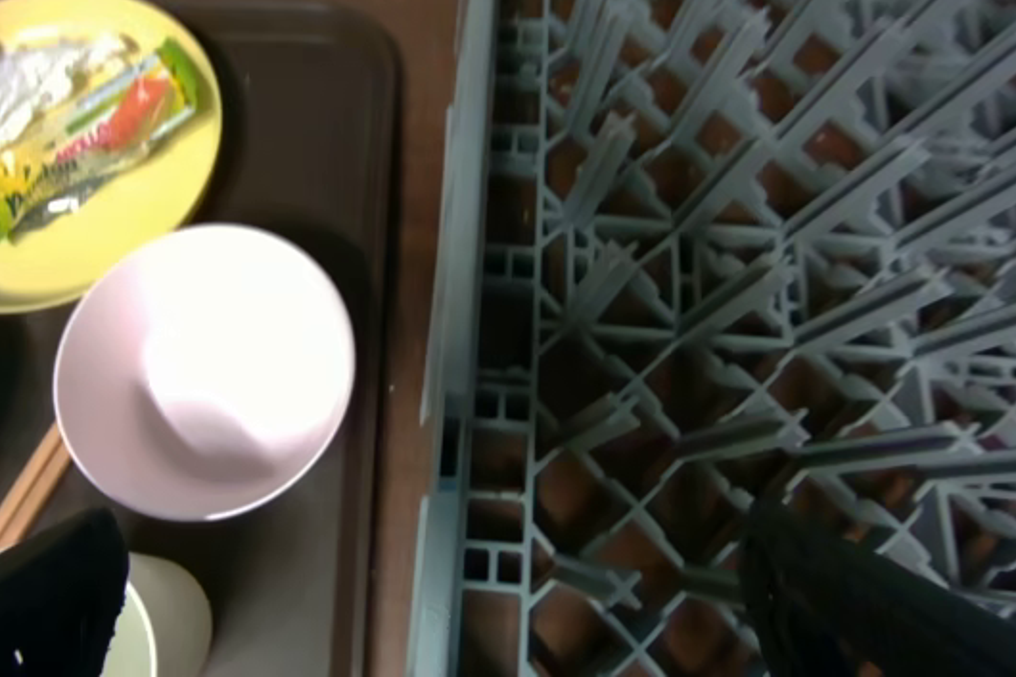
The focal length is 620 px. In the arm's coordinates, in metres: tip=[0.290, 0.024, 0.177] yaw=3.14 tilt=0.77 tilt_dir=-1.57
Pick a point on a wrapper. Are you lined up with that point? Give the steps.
Wrapper: at (81, 142)
Where the gripper would land if lowered vertically: (422, 553)
Error right in the picture ≈ -0.174 m
Error up in the picture ≈ 0.194 m
Picture right, in the arm's axes = (cos(yaw), sin(yaw)) = (cos(3.14), sin(3.14)) = (-1.000, 0.002)
Picture up, in the arm's axes = (-sin(yaw), cos(yaw)) = (-0.002, -1.000)
Move = error right · picture right + error up · picture up = -0.174 · (-1.000, 0.002) + 0.194 · (-0.002, -1.000) = (0.174, -0.194) m
New position = tip + move = (0.290, 0.024) + (0.174, -0.194) = (0.464, -0.170) m
Distance to move = √(0.174² + (-0.194)²) = 0.261 m
Lined up (within 0.02 m)? 0.261 ≥ 0.02, so no
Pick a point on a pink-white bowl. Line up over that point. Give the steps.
Pink-white bowl: at (206, 371)
Where the gripper would land if lowered vertically: (422, 553)
Error right in the picture ≈ -0.101 m
Error up in the picture ≈ 0.079 m
Picture right, in the arm's axes = (cos(yaw), sin(yaw)) = (cos(3.14), sin(3.14)) = (-1.000, 0.002)
Picture up, in the arm's axes = (-sin(yaw), cos(yaw)) = (-0.002, -1.000)
Move = error right · picture right + error up · picture up = -0.101 · (-1.000, 0.002) + 0.079 · (-0.002, -1.000) = (0.101, -0.079) m
New position = tip + move = (0.290, 0.024) + (0.101, -0.079) = (0.391, -0.055) m
Distance to move = √(0.101² + (-0.079)²) = 0.128 m
Already lined up (within 0.02 m)? 0.128 ≥ 0.02, so no
